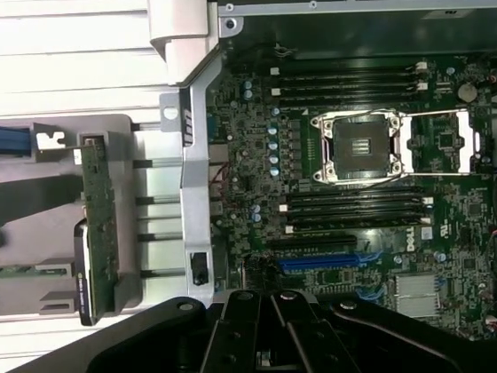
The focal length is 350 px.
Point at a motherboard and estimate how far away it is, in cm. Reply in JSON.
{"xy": [351, 170], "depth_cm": 35.9}
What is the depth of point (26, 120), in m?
0.363
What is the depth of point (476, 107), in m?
0.361
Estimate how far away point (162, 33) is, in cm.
20.7
